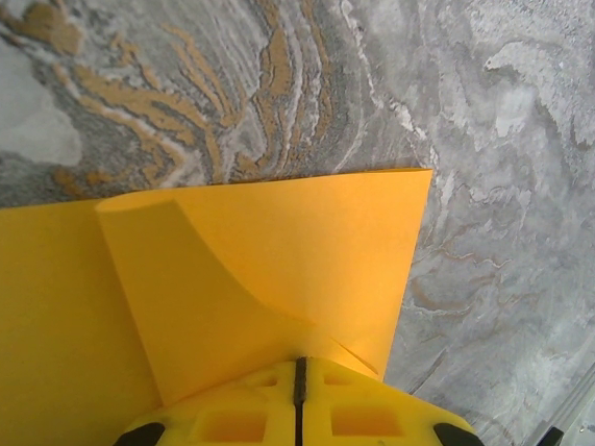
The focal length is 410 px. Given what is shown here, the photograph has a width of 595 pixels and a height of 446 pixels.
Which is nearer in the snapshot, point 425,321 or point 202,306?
point 202,306

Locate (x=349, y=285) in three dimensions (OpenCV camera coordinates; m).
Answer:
(0.012, 0.014, 0.095)

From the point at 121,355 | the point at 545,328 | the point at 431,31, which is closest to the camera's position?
the point at 121,355

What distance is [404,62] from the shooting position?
0.277 feet

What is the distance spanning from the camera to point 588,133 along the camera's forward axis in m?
0.180

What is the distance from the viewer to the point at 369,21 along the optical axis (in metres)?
0.074

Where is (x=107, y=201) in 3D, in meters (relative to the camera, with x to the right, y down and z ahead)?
(-0.025, -0.003, 0.054)

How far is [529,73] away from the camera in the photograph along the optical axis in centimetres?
12.4

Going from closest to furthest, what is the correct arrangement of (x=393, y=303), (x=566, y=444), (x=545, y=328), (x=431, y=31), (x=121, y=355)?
(x=121, y=355)
(x=431, y=31)
(x=393, y=303)
(x=545, y=328)
(x=566, y=444)

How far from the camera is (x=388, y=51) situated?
0.080 metres

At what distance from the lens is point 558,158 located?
0.541 feet

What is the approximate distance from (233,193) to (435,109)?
5.7cm

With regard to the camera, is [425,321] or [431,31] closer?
[431,31]

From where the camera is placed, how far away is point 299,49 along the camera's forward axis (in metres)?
0.066

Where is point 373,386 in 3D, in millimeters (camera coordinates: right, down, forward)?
(14, 30, 75)

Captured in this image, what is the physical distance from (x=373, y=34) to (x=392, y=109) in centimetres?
1.6

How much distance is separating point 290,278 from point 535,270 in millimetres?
160

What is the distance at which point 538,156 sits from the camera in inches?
5.89

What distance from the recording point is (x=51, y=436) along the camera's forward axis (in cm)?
5.9

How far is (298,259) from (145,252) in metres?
0.031

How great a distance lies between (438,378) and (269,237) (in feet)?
0.377

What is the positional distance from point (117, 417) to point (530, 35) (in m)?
0.138
